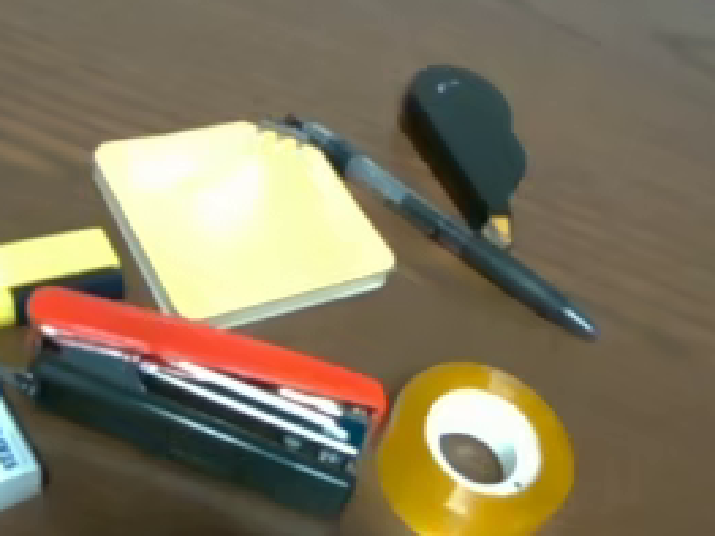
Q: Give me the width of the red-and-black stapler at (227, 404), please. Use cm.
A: About 3.7 centimeters
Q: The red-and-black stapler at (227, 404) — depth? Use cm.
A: About 24.2 centimeters
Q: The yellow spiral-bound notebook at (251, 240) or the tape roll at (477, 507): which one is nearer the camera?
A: The tape roll
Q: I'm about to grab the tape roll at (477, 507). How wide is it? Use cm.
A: About 5.4 centimeters
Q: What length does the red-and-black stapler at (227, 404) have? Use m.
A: About 0.095 meters
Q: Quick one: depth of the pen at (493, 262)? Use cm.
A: About 32.4 centimeters
